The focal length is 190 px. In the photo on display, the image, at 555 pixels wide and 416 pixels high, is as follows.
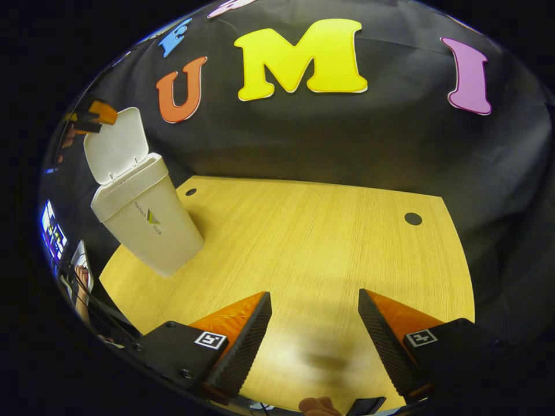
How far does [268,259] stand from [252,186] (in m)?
0.387

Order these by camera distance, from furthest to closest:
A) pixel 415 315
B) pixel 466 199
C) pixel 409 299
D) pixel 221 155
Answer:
pixel 221 155
pixel 466 199
pixel 409 299
pixel 415 315

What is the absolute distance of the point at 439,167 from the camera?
379mm

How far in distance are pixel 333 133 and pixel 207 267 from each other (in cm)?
53.5

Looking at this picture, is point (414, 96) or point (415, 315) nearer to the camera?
point (415, 315)

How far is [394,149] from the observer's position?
1.373 feet

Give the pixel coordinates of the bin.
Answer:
(153, 226)

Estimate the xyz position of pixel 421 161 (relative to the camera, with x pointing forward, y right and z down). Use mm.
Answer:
(401, 410, -163)

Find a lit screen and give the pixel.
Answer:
[51, 237]

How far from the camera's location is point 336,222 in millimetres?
489

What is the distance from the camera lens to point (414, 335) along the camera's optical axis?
50mm

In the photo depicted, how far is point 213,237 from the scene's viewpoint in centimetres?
52.8

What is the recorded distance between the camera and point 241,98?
18.83 inches

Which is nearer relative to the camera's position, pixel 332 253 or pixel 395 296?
pixel 395 296

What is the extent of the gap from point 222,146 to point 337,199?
483 millimetres

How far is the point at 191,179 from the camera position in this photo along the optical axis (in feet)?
3.012

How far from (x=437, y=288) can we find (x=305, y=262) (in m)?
0.323

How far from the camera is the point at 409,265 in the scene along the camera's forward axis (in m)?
0.324

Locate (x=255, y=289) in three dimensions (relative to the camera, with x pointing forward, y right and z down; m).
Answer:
(0.367, -0.056, 0.200)
